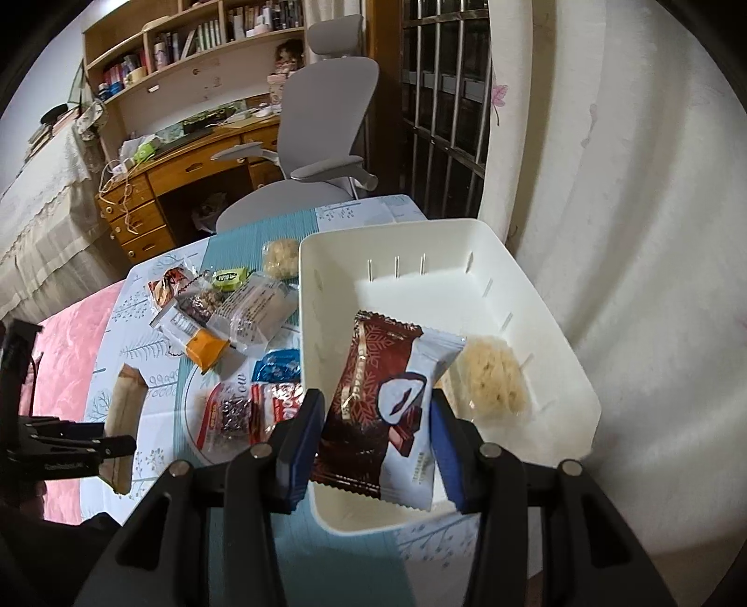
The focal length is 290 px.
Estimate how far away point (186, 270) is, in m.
0.371
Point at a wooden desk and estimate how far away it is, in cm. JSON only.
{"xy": [187, 173], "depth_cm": 95.8}
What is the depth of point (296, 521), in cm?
21.6
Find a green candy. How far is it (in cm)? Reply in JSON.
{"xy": [229, 278], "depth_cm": 40.2}
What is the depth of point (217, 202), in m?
1.447
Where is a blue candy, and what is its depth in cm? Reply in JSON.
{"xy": [278, 369], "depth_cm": 29.5}
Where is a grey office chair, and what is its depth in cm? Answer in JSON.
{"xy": [327, 126], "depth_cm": 78.9}
